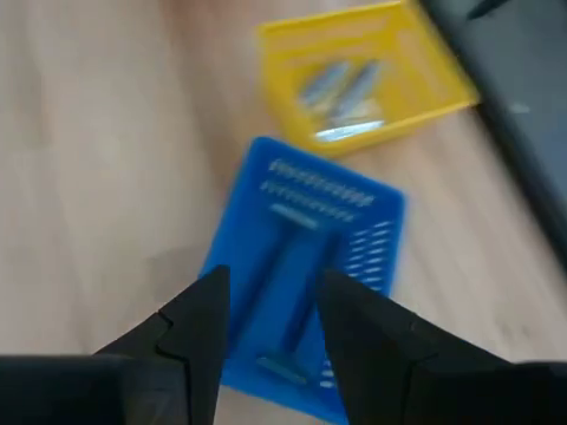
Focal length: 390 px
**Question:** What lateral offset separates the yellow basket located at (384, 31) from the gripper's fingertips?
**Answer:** Right 4.5 inches

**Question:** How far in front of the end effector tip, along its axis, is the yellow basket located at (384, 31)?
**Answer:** Approx. 11.2 inches

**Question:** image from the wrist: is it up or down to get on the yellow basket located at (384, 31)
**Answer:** Up

